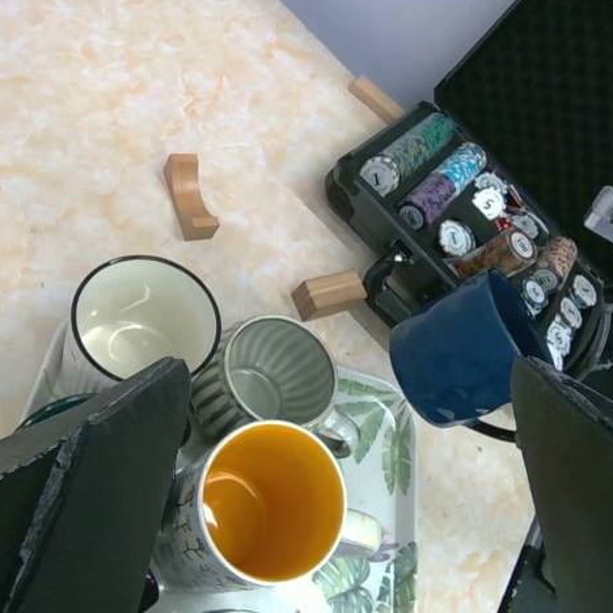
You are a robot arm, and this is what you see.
How far should the end effector advance along its axis to be level with the grey ribbed mug? Reply in plain English.
Looks like 6.7 in.
How much more forward travel do the fingers need to be level with the tray at (360,586)? Reply in plain English.
About 1.2 in along the axis.
How should I move, left or right, to get my gripper in line with the grey ribbed mug? Reply in plain English.
For the grey ribbed mug, it's left.
How big is the sideways gap from the hand to the tray at (360,586), and which way? Reply in plain English.
0.4 in right, more or less.
